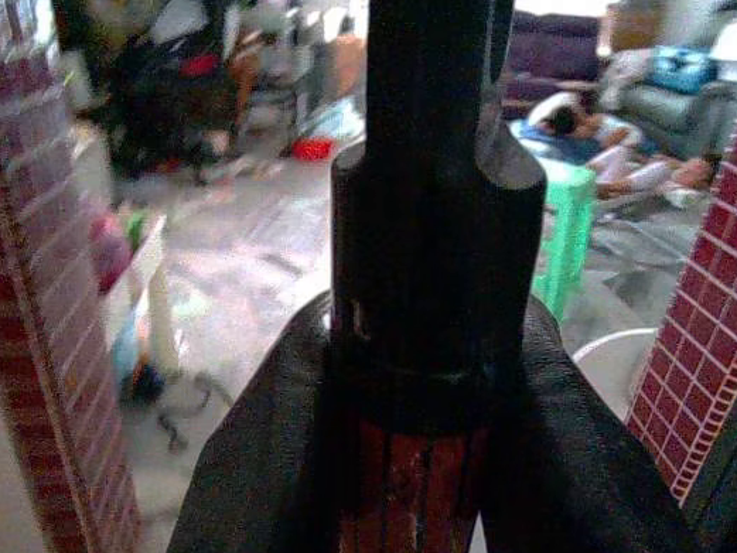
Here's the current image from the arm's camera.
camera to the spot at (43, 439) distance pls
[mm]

Close to 668 mm.

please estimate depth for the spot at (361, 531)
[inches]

I'd estimate 3.0 in.

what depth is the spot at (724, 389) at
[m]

I'd say 0.775 m.

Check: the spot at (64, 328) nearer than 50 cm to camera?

No

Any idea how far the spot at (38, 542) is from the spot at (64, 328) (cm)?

33.2 cm or so.

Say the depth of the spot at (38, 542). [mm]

Roughly 763 mm from the viewpoint.

